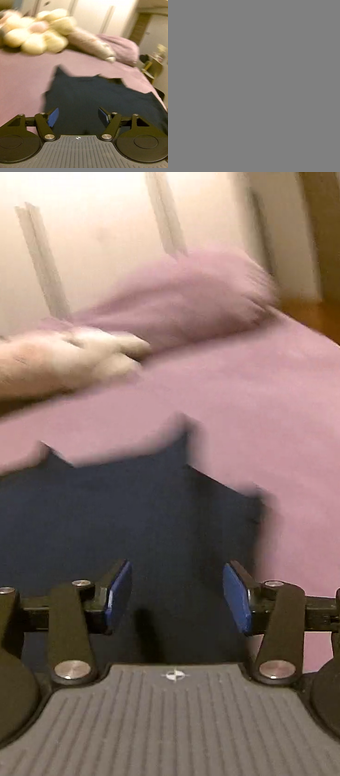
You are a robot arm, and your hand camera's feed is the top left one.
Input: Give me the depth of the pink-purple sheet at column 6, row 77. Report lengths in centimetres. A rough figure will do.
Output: I'd say 28 centimetres.
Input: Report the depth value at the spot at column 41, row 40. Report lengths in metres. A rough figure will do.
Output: Close to 0.50 metres.
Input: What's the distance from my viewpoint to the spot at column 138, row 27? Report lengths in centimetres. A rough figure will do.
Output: Depth: 261 centimetres.
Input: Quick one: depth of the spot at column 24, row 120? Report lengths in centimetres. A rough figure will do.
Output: It's about 7 centimetres away.
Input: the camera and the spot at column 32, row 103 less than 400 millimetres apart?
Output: Yes.
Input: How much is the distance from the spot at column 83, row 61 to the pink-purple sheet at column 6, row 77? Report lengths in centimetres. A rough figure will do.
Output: About 46 centimetres apart.
